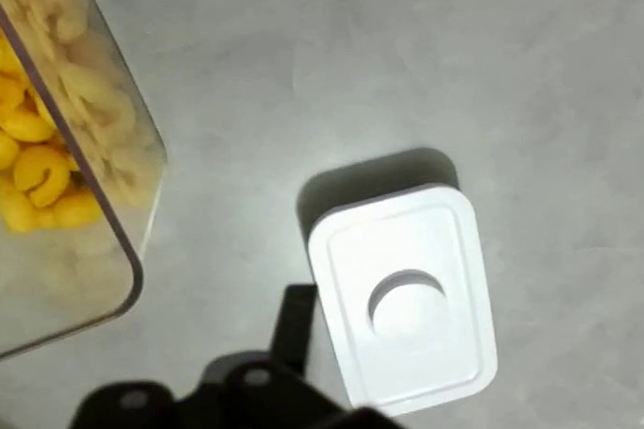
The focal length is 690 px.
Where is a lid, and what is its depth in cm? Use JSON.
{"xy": [393, 246], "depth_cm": 46.0}
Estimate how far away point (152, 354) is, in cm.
47.3
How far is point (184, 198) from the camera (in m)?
0.43
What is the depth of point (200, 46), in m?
0.39
